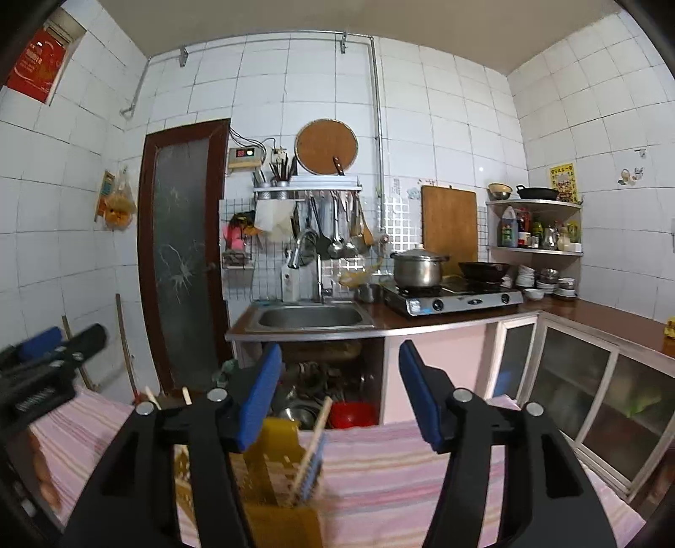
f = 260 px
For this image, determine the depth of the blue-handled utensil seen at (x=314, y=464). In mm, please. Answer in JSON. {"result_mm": 210}
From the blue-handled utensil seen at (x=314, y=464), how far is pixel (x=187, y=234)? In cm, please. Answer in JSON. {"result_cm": 154.8}
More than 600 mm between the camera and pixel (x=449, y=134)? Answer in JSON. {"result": true}
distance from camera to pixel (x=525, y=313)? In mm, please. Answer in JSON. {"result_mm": 1080}
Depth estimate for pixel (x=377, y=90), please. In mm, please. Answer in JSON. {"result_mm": 1377}
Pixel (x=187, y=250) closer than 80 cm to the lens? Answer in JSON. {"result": false}
